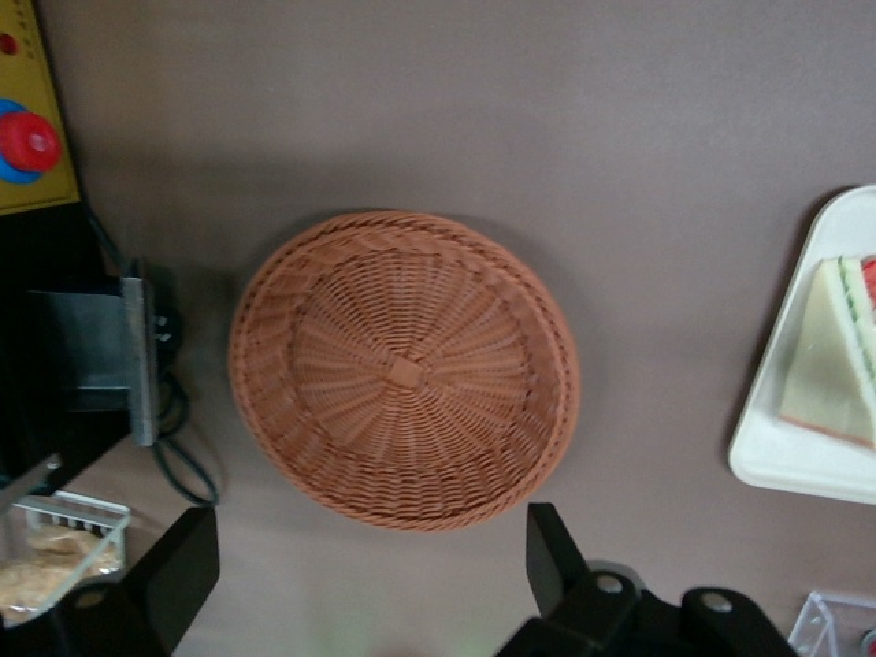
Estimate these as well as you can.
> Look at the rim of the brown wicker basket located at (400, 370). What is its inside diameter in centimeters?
27.2
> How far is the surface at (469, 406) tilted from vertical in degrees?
90
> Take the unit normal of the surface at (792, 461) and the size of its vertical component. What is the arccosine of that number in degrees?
2
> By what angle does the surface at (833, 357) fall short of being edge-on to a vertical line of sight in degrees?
16
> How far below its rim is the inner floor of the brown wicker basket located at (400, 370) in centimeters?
4.5
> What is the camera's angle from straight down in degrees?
23
